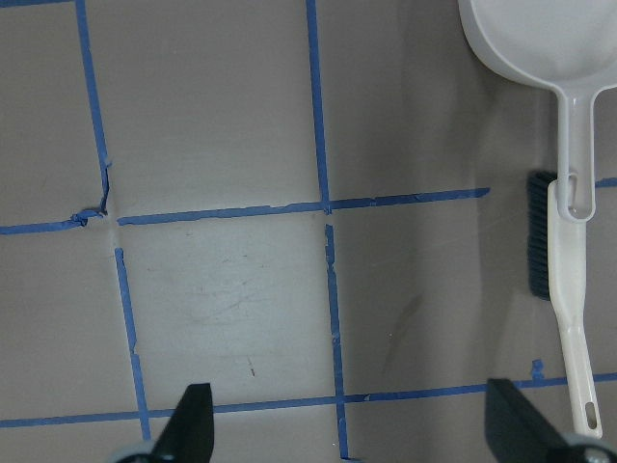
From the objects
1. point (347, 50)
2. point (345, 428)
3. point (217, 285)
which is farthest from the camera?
point (345, 428)

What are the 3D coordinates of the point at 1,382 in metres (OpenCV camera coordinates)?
(-0.373, 0.180, 0.536)

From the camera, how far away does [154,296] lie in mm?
519

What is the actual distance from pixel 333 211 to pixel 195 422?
1.290 feet

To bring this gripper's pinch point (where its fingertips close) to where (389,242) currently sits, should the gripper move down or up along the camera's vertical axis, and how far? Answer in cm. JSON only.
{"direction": "up", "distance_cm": 4.7}

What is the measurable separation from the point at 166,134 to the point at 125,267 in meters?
0.159

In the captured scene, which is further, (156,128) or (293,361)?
(293,361)

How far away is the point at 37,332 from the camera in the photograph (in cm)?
52.5

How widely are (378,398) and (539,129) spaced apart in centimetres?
36.3

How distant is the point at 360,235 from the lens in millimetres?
510

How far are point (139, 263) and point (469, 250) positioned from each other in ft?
1.247

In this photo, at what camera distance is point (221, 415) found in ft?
1.797

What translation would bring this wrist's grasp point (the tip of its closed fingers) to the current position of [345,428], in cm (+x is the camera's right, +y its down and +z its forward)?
(3.0, 18.4, 39.3)

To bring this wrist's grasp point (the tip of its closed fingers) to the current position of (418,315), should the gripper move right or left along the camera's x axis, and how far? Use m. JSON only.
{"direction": "right", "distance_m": 0.115}

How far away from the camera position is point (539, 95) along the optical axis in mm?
486

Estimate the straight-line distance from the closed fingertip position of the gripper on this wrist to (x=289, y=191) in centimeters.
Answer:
35.7

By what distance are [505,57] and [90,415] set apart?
63.2 centimetres

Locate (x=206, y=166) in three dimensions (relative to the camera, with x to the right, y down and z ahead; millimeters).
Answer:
(-115, -74, 494)

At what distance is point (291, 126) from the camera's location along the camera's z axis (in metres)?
0.488

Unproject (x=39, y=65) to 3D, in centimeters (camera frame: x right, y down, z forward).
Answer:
(-28.9, -17.9, 47.3)

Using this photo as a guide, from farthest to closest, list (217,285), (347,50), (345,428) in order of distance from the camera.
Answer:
(345,428) → (217,285) → (347,50)

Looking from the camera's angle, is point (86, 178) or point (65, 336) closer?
point (86, 178)

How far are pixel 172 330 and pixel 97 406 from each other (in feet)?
0.449

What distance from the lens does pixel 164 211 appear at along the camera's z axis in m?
0.502

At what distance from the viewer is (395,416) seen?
0.550m

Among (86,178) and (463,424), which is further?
(463,424)

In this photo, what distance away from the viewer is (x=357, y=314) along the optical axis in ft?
1.728
